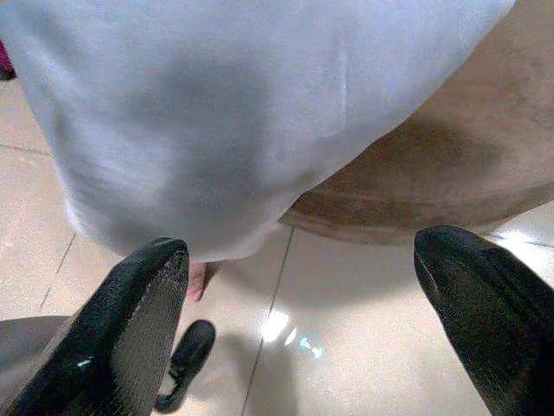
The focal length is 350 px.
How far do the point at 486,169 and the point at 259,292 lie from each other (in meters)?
0.501

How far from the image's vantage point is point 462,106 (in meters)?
0.388

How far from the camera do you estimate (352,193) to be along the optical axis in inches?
15.85

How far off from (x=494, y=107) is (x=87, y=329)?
0.442 m

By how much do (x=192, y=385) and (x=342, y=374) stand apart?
297mm

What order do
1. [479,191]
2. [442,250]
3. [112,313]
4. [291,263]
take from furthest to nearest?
1. [291,263]
2. [479,191]
3. [442,250]
4. [112,313]

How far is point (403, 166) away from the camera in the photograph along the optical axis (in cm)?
38.6

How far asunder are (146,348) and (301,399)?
2.224ft

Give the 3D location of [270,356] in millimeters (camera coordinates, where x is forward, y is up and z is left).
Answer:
(690, -300, 11)

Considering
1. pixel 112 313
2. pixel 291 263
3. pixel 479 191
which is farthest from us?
pixel 291 263

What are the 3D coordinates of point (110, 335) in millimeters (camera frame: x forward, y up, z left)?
(62, -23, 29)

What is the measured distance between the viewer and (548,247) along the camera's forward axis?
686mm

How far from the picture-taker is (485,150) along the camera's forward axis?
375 mm

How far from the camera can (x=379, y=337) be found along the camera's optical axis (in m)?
0.672

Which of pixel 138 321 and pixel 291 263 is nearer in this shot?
pixel 138 321

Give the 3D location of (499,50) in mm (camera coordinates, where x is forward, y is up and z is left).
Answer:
(404, 180, -260)

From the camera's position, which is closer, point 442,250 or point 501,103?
point 442,250

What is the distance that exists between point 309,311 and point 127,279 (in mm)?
671

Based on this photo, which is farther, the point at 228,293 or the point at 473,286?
the point at 228,293

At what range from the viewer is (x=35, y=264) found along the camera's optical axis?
2.882 feet

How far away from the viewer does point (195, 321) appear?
0.740 meters

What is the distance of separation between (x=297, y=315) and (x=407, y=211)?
0.394 meters

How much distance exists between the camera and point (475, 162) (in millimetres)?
375
